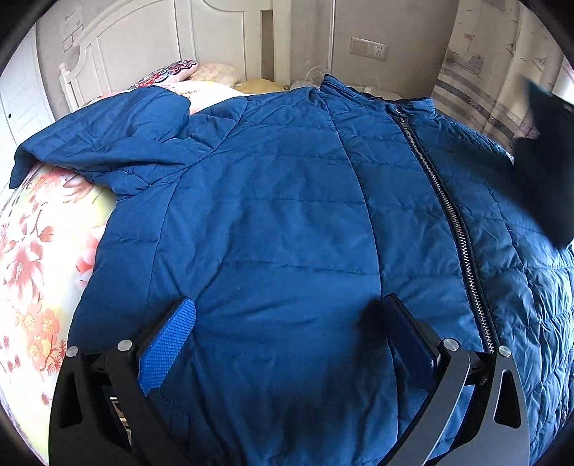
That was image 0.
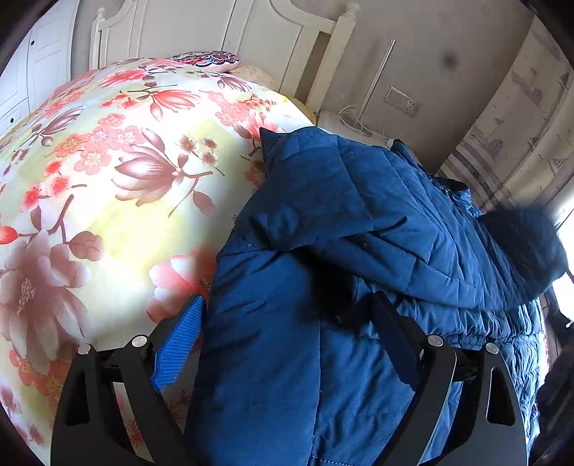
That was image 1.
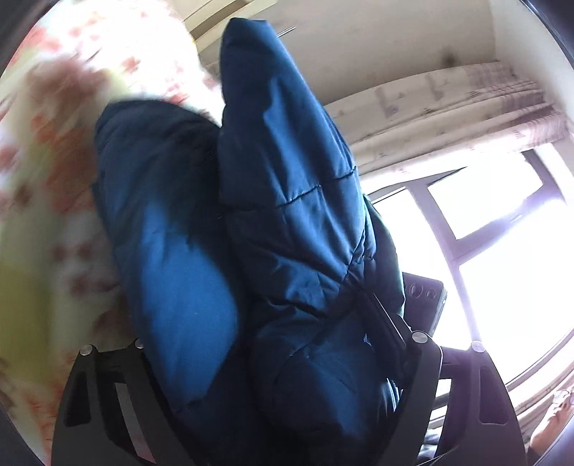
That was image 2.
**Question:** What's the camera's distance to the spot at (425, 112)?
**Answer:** 87.1 cm.

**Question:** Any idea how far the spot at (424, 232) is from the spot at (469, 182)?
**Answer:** 51.2 cm.

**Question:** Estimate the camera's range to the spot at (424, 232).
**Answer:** 118.4 cm.

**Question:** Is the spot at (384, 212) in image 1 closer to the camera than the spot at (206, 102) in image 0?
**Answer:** Yes.

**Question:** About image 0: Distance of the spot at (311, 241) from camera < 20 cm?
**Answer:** Yes.

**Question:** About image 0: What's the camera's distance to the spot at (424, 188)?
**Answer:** 14.9 cm.

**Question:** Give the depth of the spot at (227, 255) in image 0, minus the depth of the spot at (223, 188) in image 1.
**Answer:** -5.0 cm.

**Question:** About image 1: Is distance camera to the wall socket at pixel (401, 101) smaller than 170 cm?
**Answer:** Yes.

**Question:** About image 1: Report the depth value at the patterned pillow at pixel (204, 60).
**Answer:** 54.5 cm.

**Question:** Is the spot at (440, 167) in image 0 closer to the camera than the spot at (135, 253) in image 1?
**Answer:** No.

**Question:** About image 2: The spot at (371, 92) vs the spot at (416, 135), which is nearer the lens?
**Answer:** The spot at (416, 135).

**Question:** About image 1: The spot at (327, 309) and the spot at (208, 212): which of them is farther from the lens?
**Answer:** The spot at (208, 212).

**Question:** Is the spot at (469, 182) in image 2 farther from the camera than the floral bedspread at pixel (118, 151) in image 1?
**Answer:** Yes.

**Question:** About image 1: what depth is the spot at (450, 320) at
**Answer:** 10.1 cm.

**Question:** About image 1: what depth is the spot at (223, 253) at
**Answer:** 11.5 cm.

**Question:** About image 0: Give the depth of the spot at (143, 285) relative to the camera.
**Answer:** 10.6 cm.

